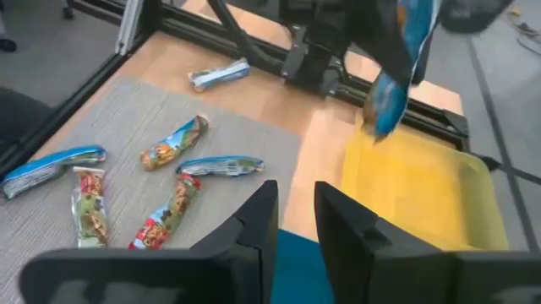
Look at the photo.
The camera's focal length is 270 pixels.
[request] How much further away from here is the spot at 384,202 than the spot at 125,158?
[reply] Something like 2.5 inches.
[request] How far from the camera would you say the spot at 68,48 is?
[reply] I'd say 58.0 inches.
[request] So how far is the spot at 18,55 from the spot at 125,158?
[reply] About 59.3 inches apart.
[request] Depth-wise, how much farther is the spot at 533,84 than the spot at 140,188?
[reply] Looks like 86.1 inches.
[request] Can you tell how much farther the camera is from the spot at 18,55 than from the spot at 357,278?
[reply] By about 51.7 inches.
